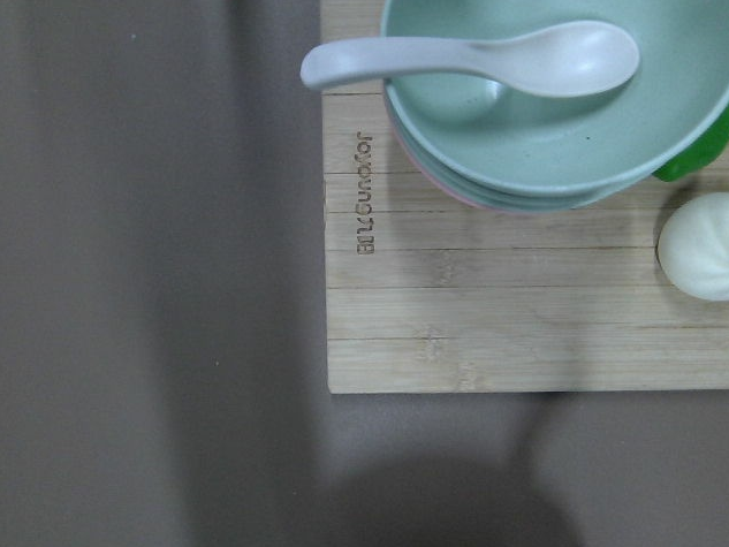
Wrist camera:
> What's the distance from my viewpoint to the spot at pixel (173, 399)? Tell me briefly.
About 33.9 centimeters from the camera.
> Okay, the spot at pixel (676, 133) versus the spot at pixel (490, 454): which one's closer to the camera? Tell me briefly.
The spot at pixel (676, 133), I think.
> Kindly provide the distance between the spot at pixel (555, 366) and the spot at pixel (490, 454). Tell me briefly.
Around 6.9 centimeters, point to point.
